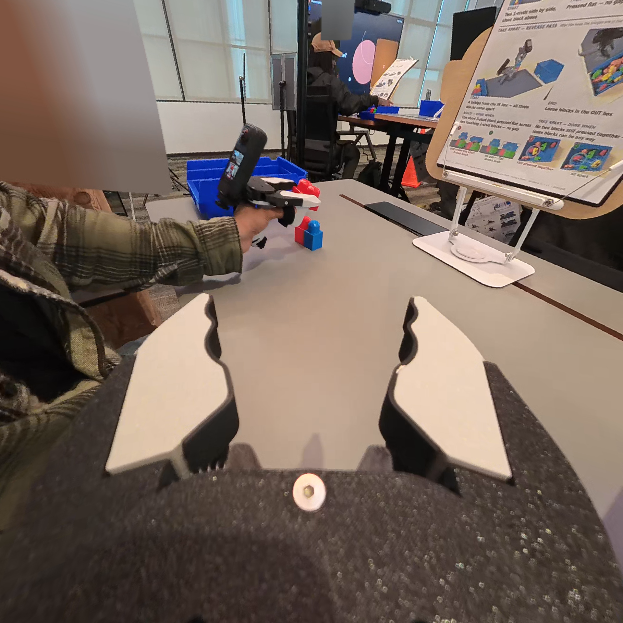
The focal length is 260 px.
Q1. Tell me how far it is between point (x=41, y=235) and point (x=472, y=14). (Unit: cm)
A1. They're about 246.2 centimetres apart.

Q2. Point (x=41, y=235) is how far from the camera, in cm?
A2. Roughly 35.2 centimetres from the viewpoint.

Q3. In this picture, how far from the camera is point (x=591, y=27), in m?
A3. Looks like 0.362 metres.

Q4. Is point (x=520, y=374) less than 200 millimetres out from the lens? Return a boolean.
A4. False

